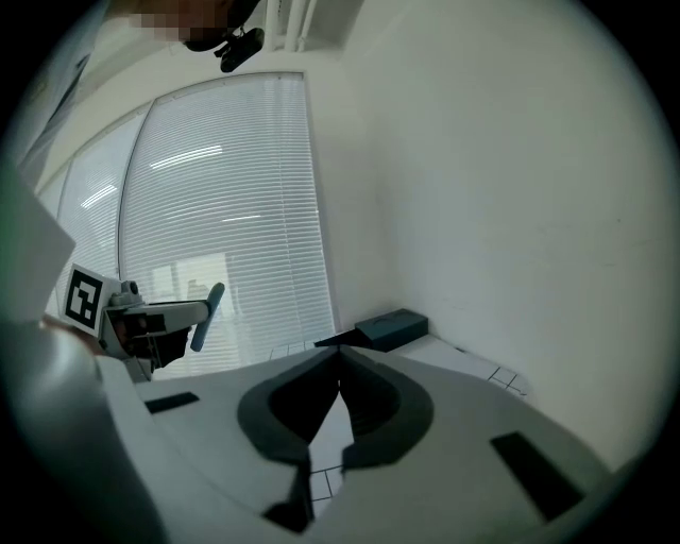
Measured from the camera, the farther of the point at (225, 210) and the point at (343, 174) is the point at (343, 174).
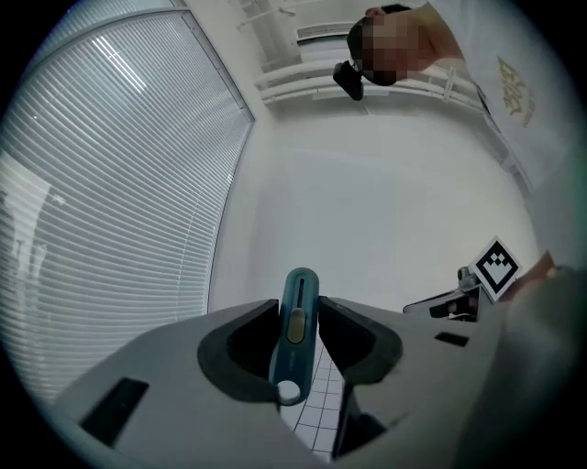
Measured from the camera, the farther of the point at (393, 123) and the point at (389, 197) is the point at (393, 123).
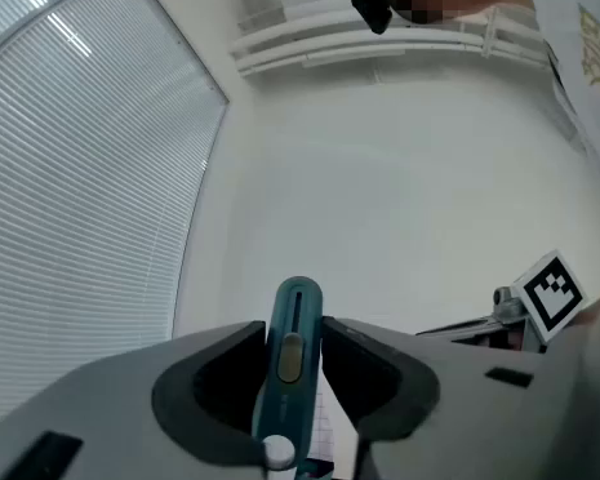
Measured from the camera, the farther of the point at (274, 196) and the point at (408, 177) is the point at (274, 196).
